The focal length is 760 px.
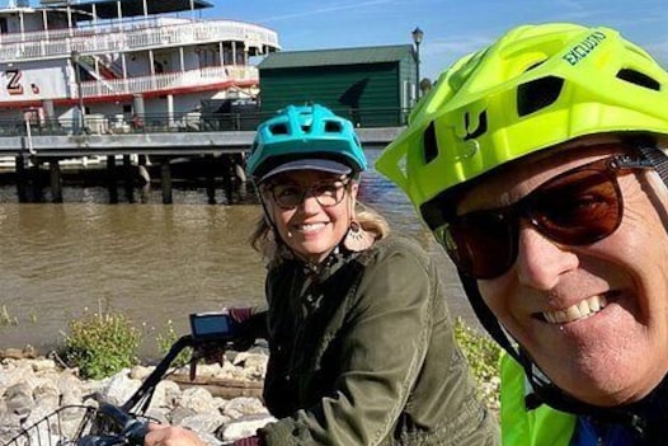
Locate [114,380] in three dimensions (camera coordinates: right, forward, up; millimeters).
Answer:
(-2657, 9151, -1911)

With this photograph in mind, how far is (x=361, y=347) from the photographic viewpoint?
2.13 metres

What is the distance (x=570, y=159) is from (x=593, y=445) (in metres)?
0.54

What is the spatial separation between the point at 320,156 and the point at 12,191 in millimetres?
35501

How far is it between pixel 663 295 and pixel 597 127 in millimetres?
269

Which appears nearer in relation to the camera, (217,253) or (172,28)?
(217,253)

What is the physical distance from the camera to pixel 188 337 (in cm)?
282

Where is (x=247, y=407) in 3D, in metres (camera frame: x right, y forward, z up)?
(-0.95, 8.21, -2.01)

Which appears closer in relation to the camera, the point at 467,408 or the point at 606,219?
the point at 606,219

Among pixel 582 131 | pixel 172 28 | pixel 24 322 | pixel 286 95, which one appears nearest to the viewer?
pixel 582 131

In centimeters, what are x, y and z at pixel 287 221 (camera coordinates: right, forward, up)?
(-16, 257, 0)

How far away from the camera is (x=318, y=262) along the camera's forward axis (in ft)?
8.23

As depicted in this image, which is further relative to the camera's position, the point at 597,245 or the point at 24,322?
the point at 24,322

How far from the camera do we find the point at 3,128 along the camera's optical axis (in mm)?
30654

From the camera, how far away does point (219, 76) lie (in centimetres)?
3846

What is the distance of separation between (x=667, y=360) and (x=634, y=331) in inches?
2.6

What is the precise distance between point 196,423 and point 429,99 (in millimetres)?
6610

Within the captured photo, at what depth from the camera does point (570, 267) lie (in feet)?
3.76

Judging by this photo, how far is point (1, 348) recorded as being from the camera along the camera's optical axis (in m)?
12.4

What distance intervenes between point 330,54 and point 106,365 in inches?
870

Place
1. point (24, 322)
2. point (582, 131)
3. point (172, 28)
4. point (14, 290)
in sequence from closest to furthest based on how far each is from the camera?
1. point (582, 131)
2. point (24, 322)
3. point (14, 290)
4. point (172, 28)

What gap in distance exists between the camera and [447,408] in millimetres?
2317

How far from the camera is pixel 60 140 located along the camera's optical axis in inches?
1166
